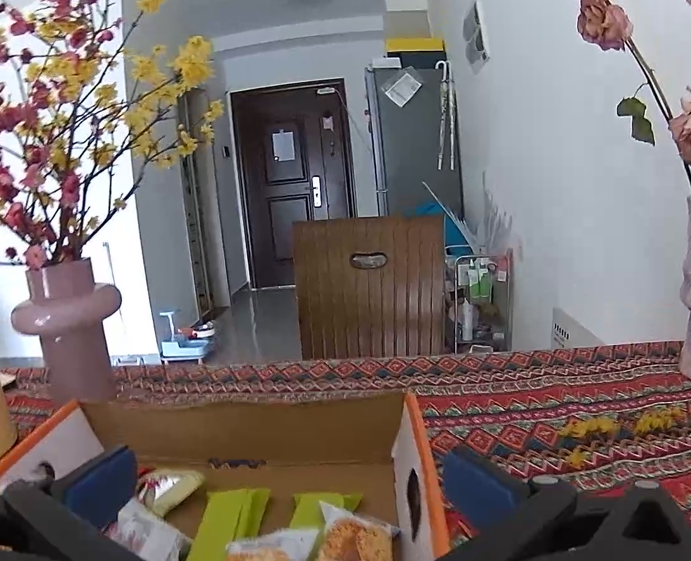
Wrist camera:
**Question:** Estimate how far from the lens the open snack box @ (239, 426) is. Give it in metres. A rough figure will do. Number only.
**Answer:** 0.40

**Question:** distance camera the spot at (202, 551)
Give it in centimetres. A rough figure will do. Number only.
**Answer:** 26

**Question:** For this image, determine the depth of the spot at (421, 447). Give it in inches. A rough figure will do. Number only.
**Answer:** 12

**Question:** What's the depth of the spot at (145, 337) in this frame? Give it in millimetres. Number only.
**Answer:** 2824

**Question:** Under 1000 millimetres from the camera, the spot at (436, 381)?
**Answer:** Yes.

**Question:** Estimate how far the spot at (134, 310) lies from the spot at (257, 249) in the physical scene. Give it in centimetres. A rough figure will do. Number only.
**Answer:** 223

